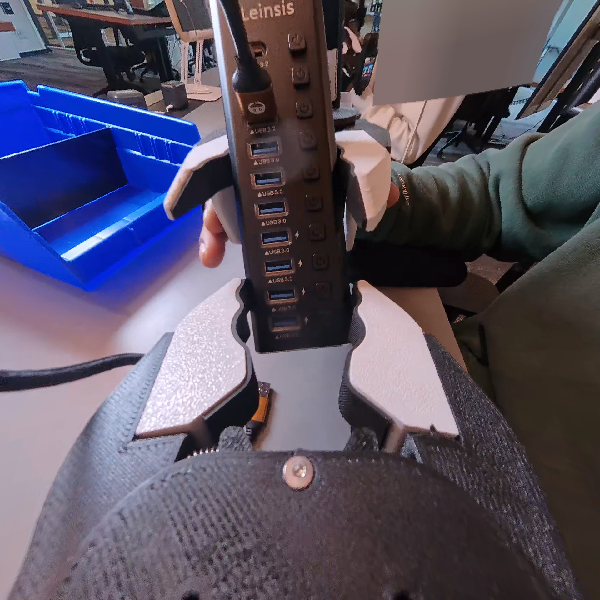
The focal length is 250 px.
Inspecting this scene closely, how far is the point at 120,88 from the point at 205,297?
3575mm

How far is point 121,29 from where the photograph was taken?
220.9cm

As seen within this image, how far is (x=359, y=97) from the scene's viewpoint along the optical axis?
35.19 inches

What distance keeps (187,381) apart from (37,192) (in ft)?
1.228

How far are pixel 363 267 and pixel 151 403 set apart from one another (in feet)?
0.842

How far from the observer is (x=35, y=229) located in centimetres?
29.9

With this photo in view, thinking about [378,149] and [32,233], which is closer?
[378,149]

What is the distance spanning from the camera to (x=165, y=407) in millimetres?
65

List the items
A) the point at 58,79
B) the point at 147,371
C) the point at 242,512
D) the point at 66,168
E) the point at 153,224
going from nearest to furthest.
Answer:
the point at 242,512
the point at 147,371
the point at 153,224
the point at 66,168
the point at 58,79

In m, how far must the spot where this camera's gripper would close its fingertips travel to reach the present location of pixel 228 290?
0.044

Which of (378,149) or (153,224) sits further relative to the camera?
(153,224)

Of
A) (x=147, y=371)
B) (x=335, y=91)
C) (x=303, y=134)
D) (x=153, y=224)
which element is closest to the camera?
(x=147, y=371)

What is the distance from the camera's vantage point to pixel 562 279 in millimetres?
216

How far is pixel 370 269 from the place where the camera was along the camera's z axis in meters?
0.287

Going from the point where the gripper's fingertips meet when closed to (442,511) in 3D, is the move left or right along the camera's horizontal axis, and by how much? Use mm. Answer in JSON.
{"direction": "right", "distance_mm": 26}

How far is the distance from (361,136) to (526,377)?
0.229 m

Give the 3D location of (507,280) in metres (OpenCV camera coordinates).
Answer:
(0.477, -0.045, 0.577)

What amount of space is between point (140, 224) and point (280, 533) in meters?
0.289

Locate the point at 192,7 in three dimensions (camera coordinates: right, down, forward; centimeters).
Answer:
(-32.9, -89.6, 77.2)

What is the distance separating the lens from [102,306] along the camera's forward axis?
242 mm

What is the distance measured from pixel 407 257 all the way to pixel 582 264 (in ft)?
0.466

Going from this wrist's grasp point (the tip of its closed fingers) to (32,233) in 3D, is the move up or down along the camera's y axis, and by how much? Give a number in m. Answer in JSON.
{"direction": "up", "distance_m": 0.040}

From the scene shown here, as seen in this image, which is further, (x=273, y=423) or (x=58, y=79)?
(x=58, y=79)

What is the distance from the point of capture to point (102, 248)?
0.229 m

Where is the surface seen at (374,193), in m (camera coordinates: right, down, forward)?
(0.030, -0.043, 0.101)

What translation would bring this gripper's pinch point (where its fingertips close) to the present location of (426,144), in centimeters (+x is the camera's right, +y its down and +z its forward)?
(40.1, -48.5, 65.6)

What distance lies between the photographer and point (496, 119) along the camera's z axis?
2.713 m
